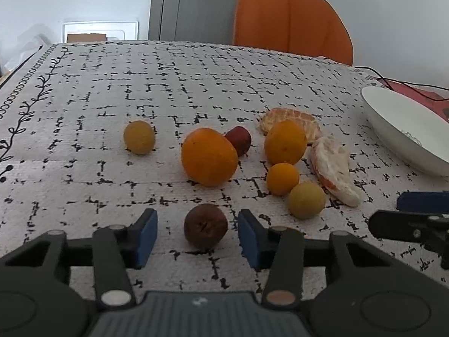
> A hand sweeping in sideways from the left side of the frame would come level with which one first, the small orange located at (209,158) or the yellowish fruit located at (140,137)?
the yellowish fruit
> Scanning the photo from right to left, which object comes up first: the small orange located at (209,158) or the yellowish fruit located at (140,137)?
the small orange
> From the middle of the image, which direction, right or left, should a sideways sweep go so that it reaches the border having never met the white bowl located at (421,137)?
left
